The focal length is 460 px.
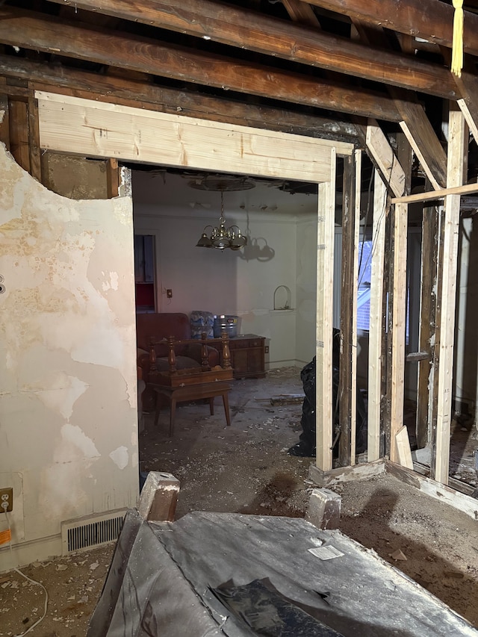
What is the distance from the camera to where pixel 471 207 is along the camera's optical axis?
12.6 feet

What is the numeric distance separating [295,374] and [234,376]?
1067mm

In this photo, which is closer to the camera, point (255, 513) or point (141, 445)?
point (255, 513)

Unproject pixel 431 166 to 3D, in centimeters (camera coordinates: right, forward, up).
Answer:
(129, 310, 101)

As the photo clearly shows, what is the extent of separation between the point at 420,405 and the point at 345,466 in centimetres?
86

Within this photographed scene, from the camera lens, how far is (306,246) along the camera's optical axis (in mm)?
8008

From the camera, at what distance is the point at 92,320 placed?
8.66 ft

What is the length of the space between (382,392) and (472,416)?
2078 millimetres

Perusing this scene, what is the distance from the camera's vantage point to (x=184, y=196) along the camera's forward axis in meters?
6.43

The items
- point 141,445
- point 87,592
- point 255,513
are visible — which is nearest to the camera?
point 87,592

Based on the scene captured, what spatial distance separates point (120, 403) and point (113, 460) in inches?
13.3

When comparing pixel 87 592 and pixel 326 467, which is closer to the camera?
pixel 87 592

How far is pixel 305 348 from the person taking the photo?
8086 mm

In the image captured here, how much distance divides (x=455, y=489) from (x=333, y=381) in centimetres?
122

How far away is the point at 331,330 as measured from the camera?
3.42 metres

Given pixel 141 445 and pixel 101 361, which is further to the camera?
pixel 141 445

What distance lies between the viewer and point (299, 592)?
1.40m

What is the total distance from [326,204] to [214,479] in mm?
2271

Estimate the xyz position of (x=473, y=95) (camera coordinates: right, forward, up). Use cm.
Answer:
(133, 262, 126)

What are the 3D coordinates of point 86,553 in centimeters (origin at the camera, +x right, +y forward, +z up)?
(-88, 266, -135)

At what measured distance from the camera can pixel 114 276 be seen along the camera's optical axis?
269 cm

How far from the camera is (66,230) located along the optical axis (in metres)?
2.53

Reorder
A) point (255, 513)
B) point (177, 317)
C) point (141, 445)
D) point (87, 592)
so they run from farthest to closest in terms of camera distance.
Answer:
point (177, 317), point (141, 445), point (255, 513), point (87, 592)
